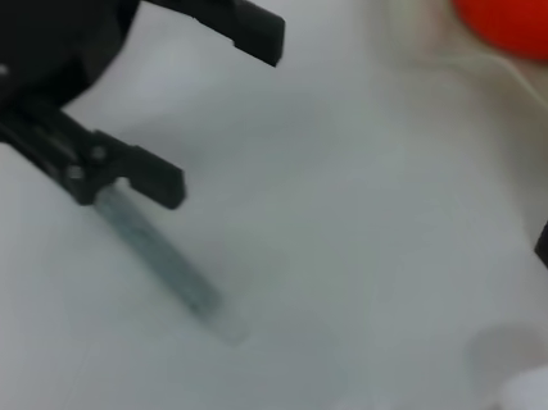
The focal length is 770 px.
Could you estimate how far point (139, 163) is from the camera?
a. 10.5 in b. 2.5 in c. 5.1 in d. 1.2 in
a.
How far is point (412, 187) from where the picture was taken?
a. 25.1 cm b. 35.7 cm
b.
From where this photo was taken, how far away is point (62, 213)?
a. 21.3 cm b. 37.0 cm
b.
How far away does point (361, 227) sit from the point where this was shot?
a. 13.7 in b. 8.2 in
a.
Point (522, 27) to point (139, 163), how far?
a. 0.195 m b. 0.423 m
a.
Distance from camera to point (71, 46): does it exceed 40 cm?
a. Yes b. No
b.
